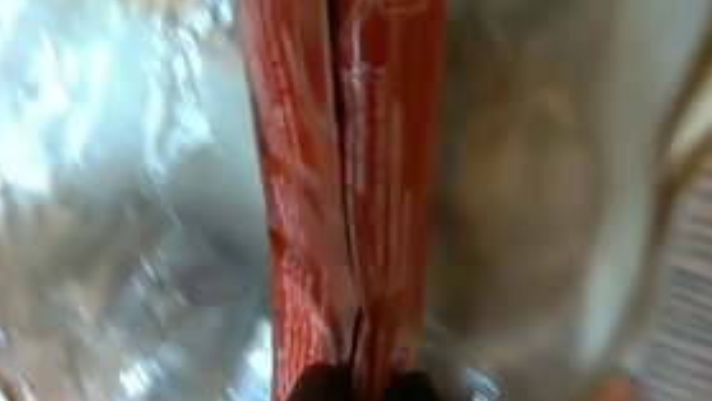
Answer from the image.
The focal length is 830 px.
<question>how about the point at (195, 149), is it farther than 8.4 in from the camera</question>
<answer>no</answer>
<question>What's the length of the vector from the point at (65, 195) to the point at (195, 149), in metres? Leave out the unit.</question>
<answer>0.024</answer>
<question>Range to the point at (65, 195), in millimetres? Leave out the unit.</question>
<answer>138</answer>
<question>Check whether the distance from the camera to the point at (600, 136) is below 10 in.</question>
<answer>yes</answer>
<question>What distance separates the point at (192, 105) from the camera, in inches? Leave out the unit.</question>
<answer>5.1</answer>
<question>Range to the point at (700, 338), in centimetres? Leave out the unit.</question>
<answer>13.4</answer>
